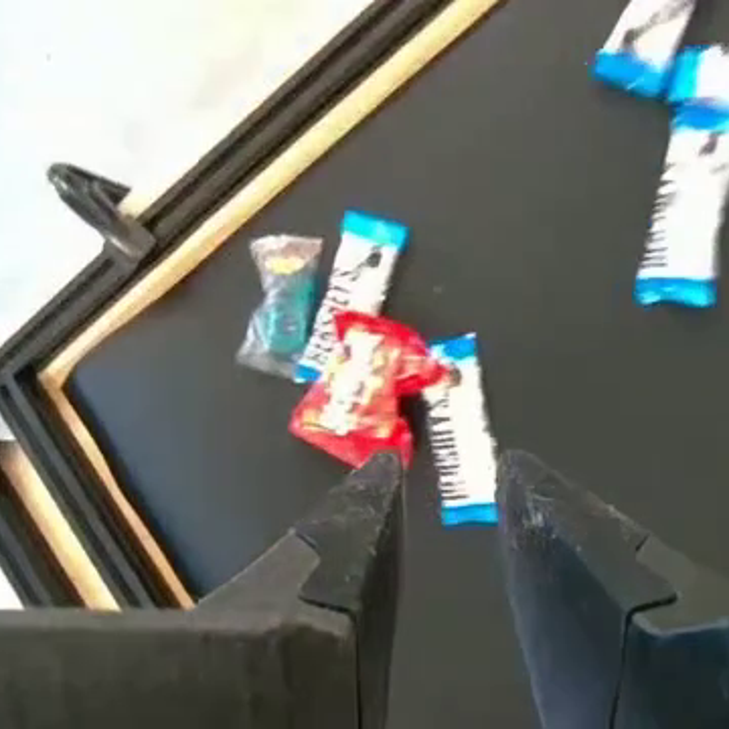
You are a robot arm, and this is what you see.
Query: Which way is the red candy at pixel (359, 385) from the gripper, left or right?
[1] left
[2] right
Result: [1] left
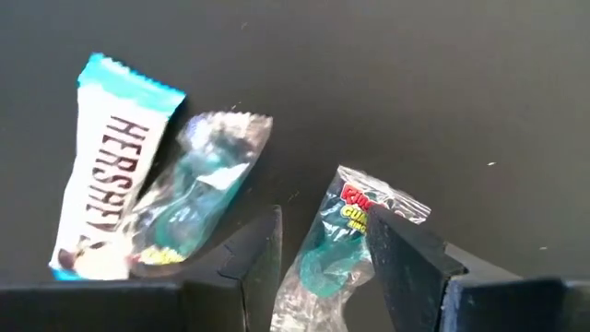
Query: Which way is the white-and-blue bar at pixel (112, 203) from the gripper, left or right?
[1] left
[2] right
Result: [1] left
